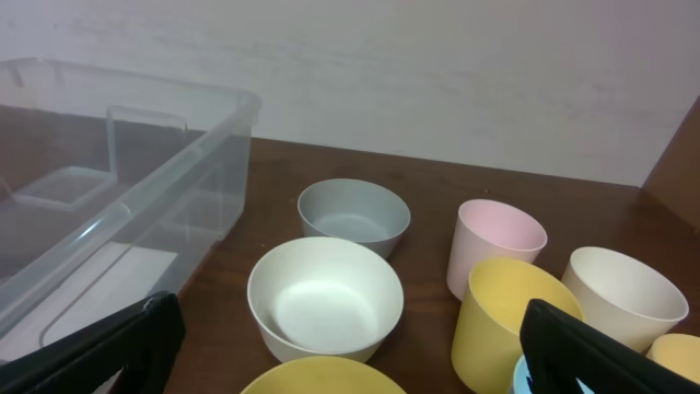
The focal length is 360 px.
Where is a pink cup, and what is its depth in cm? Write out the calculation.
Pixel: (499, 231)
Edge pixels: (449, 258), (528, 215)
Apparent size = sqrt((528 - 449)^2 + (258 - 215)^2) = 90 px
Actual size: about 8.4 cm
Depth = focal length * actual size / apparent size = 360 * 8.4 / 90 = 33.6 cm
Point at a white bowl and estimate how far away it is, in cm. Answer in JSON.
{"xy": [324, 285], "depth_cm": 31.9}
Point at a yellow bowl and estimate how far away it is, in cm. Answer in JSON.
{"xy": [322, 373], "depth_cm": 21.7}
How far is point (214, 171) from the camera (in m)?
0.31
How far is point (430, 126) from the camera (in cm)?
59.1
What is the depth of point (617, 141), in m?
0.60
